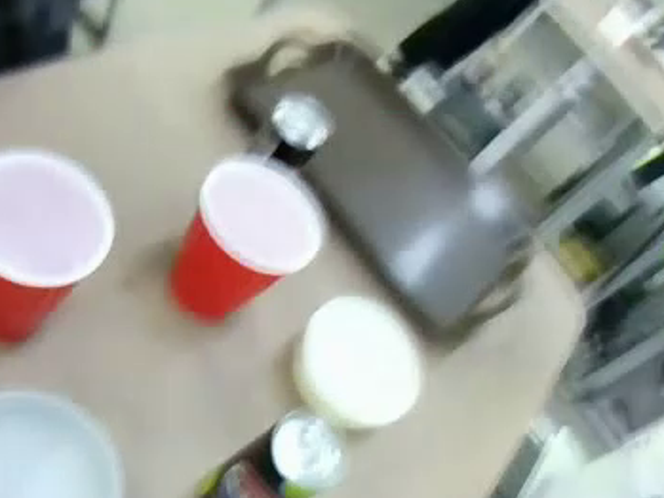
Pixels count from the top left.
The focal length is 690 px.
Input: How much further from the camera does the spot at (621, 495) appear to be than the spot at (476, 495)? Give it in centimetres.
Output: 14.9 cm.
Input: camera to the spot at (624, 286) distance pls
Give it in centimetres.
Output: 231.3 cm.
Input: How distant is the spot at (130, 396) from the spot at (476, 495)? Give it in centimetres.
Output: 35.0 cm.
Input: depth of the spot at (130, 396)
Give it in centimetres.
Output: 48.0 cm.
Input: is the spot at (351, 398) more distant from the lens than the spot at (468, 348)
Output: No.
